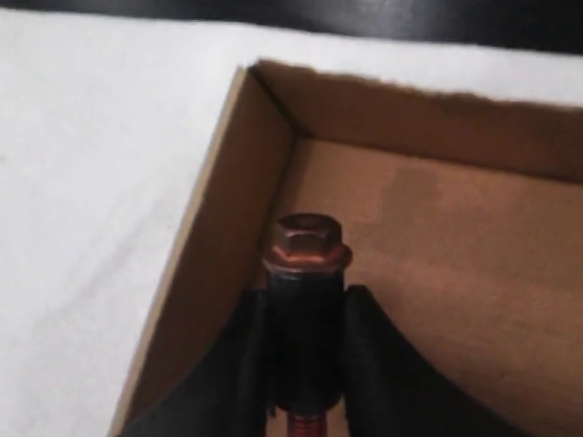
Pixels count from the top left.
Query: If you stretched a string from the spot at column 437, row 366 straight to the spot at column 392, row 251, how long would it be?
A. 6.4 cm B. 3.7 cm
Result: B. 3.7 cm
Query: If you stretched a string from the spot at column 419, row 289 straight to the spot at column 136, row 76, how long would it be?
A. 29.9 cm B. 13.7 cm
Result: B. 13.7 cm
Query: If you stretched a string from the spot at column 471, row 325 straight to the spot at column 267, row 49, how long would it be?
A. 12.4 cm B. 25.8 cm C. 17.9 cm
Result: A. 12.4 cm
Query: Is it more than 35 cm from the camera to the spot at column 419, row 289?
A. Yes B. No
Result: B. No
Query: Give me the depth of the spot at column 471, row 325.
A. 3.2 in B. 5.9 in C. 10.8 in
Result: B. 5.9 in
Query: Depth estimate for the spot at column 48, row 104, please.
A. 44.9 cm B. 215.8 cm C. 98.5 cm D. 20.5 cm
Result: D. 20.5 cm
